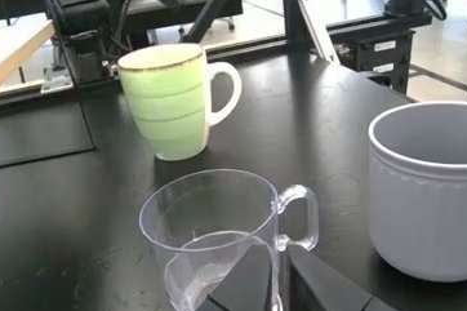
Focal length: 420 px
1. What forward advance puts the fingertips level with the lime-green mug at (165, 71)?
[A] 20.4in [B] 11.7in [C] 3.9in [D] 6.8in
B
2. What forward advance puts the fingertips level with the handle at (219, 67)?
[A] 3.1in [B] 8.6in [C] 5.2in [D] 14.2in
D
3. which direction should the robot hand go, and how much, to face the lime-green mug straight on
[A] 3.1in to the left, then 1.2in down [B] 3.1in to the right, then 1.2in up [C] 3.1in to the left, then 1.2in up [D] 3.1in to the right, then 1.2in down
C
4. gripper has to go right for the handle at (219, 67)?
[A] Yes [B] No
B
